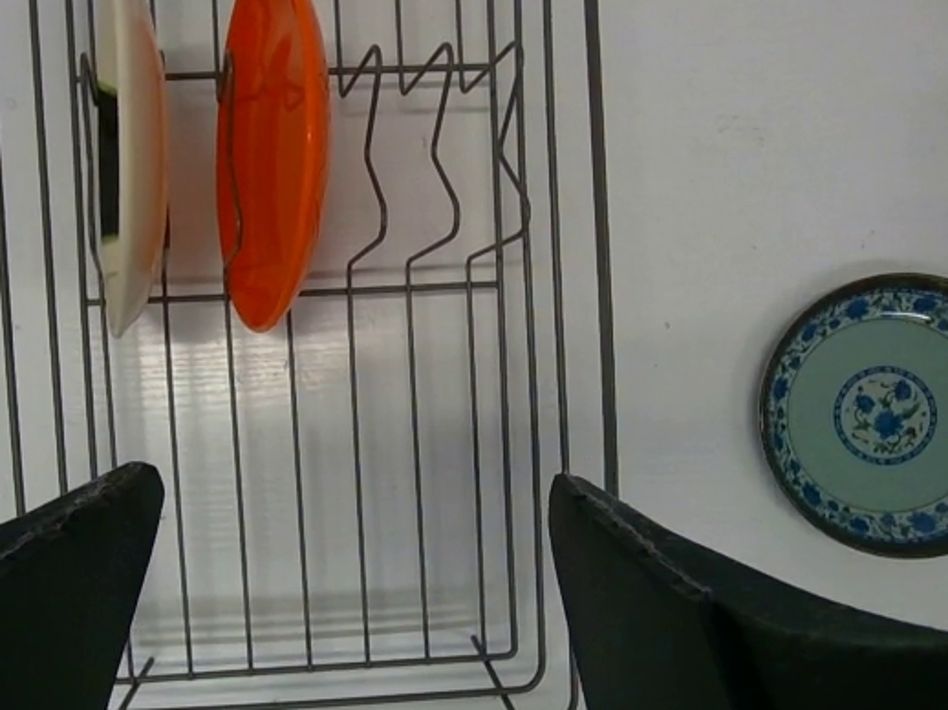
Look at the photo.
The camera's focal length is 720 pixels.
sideways move to the plate at (864, 376):
Right: 27.1 cm
the plate at (864, 376) depth:
39.1 cm
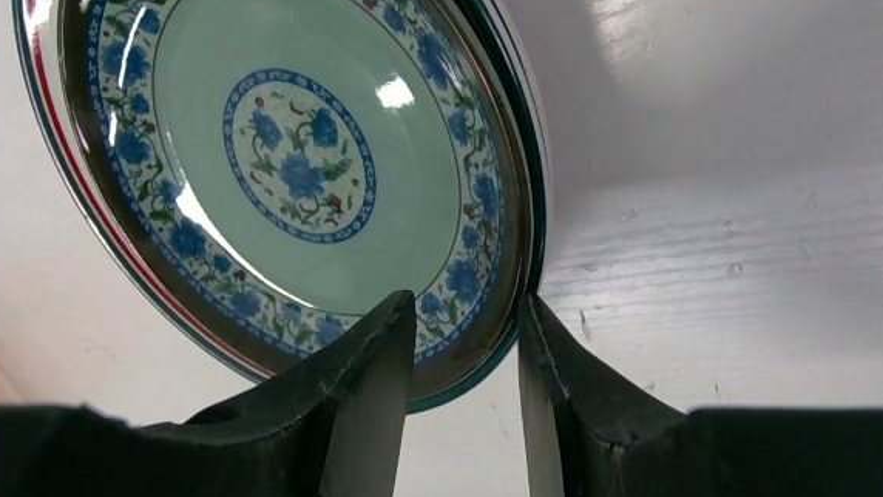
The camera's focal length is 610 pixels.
sideways move to the plate at (294, 118):
Left: 5.1 cm
the plate at (294, 118) depth:
17.5 cm
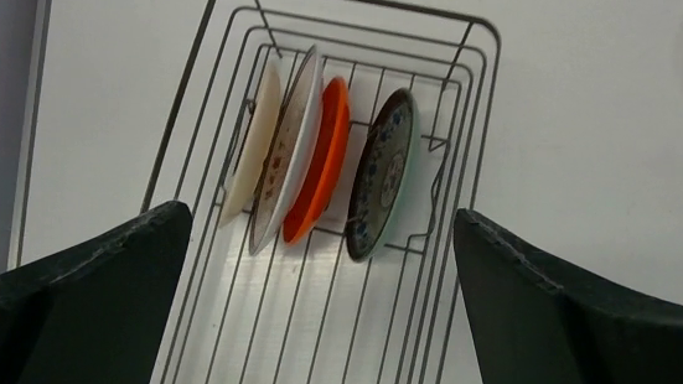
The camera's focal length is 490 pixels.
sideways move to the teal plate at (389, 156):
Right: 5.0 cm
the dish rack at (298, 348) depth:
45.5 cm
